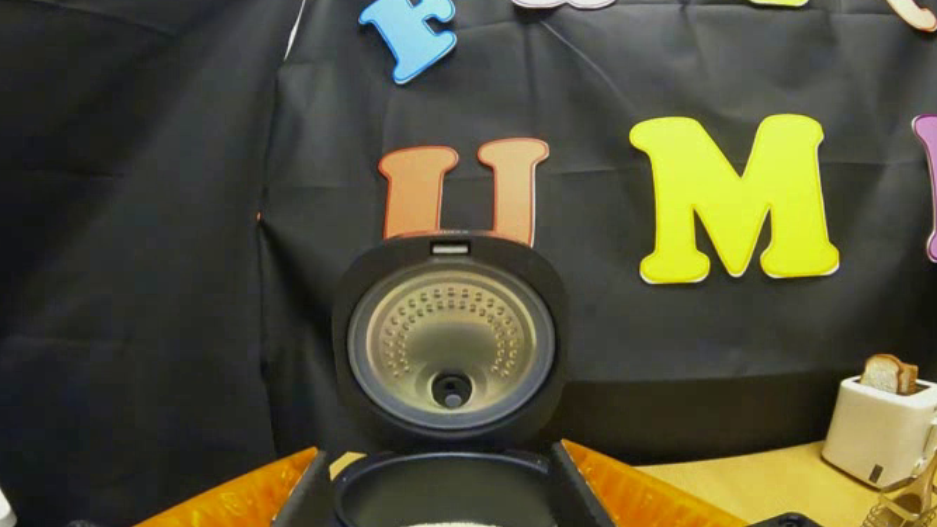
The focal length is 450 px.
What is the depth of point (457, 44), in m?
0.79
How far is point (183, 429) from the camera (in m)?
0.67
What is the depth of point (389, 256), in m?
0.36
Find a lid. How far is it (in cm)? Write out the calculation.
Position in the image: (453, 300)
Edge pixels: (333, 341), (561, 341)
Apparent size = 561 − 333 = 228 px
True size ≈ 20.1 cm
Depth = focal length × true size / apparent size = 450 × 20.1 / 228 = 39.7 cm
